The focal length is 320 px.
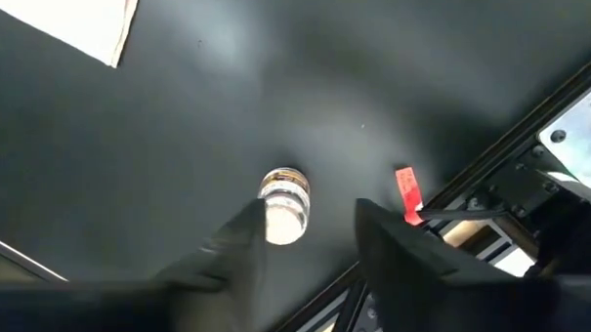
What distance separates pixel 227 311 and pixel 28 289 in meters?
0.033

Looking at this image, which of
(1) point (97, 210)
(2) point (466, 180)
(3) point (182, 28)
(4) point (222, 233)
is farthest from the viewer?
(1) point (97, 210)

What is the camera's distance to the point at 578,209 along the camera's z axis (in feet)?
0.595

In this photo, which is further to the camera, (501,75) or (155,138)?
(155,138)

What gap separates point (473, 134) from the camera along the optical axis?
0.241m

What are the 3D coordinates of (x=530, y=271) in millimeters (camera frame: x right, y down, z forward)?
(141, 63, 193)

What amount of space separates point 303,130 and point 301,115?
1.2cm

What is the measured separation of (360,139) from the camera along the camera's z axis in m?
0.247

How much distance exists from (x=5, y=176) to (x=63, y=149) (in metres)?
0.069

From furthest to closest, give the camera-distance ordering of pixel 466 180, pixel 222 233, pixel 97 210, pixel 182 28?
pixel 97 210
pixel 466 180
pixel 182 28
pixel 222 233

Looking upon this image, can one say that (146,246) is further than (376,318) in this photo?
Yes

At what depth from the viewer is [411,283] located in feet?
0.232

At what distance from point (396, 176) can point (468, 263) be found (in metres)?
0.196

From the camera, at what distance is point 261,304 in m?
0.323

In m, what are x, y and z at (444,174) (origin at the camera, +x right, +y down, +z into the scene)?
(0.118, 0.006, 0.254)

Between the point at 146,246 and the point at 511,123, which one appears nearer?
the point at 511,123

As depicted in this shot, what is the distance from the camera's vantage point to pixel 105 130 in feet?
0.837

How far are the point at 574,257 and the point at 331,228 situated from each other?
164 millimetres

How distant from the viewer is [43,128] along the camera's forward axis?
0.257 m

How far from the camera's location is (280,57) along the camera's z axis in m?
0.226

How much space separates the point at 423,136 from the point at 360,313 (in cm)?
14.8

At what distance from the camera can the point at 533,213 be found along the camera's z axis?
19.9 centimetres

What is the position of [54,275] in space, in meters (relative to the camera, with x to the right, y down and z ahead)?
(-0.251, 0.114, 0.322)
